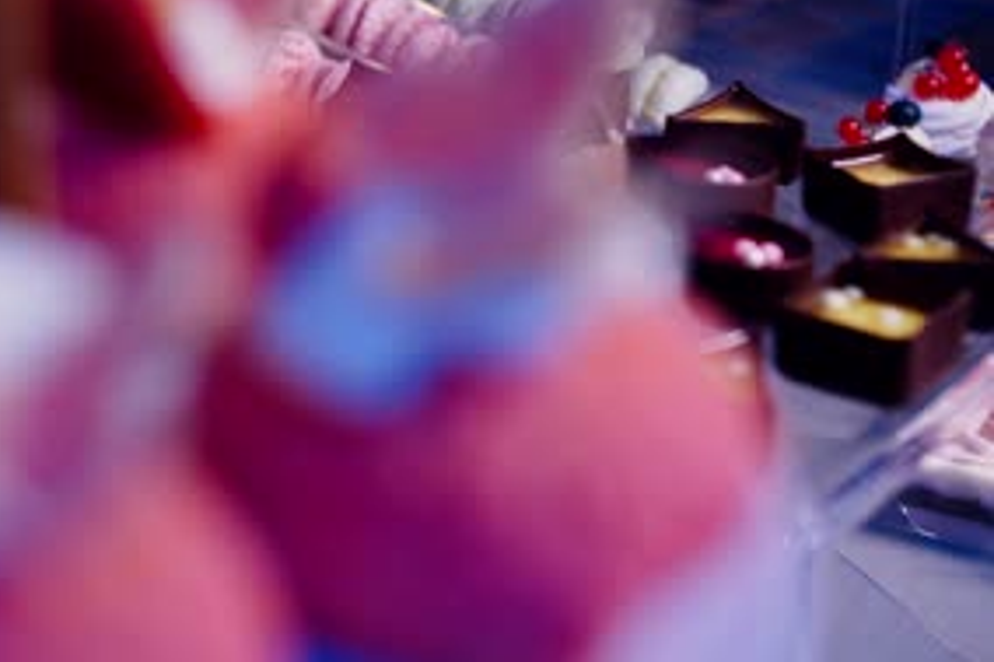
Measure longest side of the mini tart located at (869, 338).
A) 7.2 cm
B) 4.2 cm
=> B) 4.2 cm
